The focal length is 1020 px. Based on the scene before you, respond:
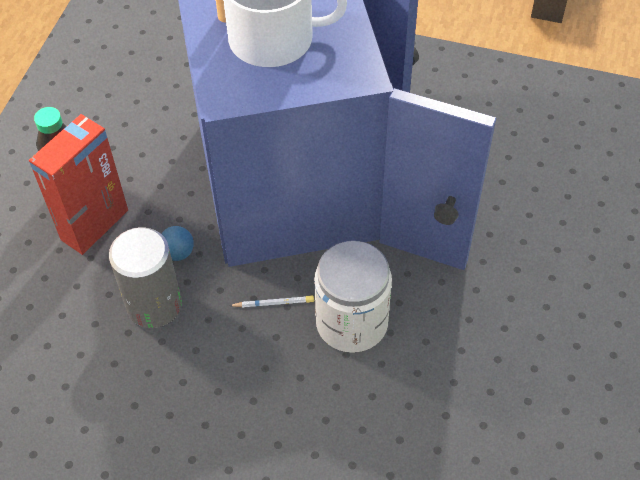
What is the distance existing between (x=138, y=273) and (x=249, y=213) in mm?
149

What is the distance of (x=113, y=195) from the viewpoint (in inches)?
49.24

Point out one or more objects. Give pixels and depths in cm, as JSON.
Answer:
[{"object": "jar", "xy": [352, 296], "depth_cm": 108.6}, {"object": "pencil", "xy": [274, 301], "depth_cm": 121.3}]

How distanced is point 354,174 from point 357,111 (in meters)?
0.107

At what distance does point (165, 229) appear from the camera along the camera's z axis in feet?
4.069

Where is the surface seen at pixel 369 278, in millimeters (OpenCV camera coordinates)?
(54, 42, 1099)

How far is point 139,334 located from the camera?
1198 millimetres

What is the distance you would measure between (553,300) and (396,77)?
0.330 meters

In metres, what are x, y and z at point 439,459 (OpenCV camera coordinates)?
(0.130, 0.239, 1.107)

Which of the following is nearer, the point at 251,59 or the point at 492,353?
the point at 251,59

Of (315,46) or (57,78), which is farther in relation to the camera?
(57,78)

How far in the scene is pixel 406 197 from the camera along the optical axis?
1.166 metres

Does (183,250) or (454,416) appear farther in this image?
(183,250)

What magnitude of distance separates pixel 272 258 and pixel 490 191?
0.296 m

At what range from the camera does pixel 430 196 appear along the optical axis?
1.146 metres

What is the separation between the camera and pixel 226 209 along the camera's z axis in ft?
3.777

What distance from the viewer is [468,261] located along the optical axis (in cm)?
124.9

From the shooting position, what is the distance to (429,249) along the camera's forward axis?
4.041ft
